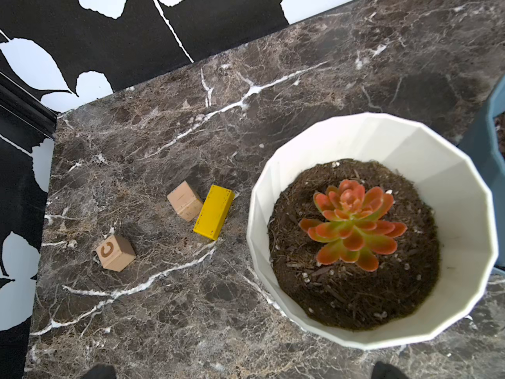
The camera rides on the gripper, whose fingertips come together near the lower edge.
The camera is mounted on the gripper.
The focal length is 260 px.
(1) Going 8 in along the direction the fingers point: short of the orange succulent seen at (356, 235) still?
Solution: No.
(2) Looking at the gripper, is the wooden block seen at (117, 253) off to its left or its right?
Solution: Left.
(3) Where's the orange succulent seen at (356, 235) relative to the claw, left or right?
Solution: Right.
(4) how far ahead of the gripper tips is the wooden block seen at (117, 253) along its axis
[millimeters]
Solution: 207 mm.
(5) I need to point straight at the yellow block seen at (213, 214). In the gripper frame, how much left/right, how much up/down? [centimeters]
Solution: 3.4 cm left, then 4.1 cm down.
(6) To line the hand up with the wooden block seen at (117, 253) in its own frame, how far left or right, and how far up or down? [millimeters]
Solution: 150 mm left, then 83 mm down.
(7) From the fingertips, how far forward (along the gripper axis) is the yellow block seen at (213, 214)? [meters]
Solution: 0.222 m.
